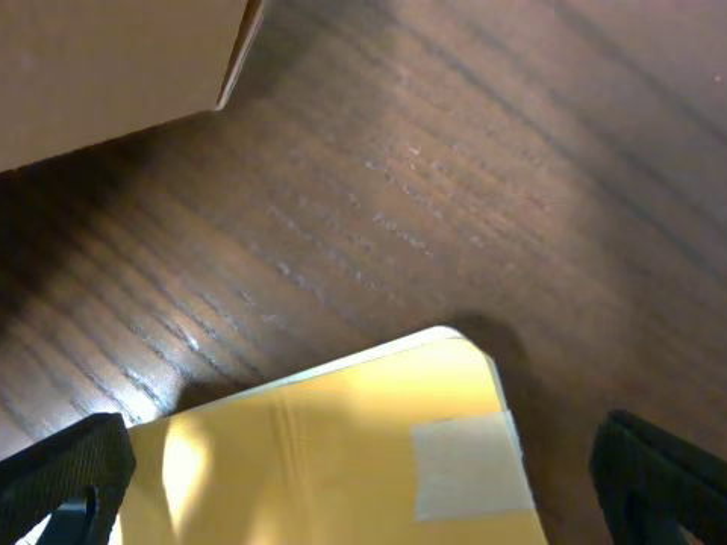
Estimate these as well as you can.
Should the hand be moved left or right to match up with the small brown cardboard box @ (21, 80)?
left
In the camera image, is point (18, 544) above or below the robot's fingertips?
below
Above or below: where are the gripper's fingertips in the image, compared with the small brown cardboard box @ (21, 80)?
below
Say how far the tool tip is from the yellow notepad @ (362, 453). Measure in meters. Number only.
0.007
